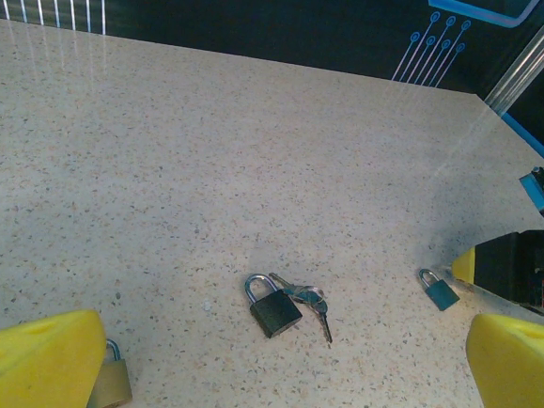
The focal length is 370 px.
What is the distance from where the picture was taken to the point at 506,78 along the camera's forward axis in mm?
749

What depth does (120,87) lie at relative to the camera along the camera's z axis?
43.6 cm

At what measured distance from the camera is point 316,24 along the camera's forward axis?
57.7cm

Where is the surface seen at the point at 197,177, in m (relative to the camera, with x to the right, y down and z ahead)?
(-0.075, -0.027, 0.371)

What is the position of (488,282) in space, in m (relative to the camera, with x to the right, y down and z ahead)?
(0.189, 0.069, 0.315)

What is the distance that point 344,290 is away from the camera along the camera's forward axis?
32.7 cm

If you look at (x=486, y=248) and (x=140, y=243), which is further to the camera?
(x=486, y=248)

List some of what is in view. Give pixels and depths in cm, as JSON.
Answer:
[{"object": "padlock", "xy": [277, 312], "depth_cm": 28.1}]

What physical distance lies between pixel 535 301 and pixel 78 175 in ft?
1.30

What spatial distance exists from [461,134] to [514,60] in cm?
27.1

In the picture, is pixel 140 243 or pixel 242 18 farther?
pixel 242 18

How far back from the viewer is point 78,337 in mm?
85

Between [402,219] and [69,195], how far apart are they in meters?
0.34

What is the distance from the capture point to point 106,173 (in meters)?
0.34

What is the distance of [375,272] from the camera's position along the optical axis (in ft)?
1.16

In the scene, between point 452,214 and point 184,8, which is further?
point 184,8

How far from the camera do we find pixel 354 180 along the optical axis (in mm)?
442

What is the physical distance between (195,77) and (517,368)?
0.50 m
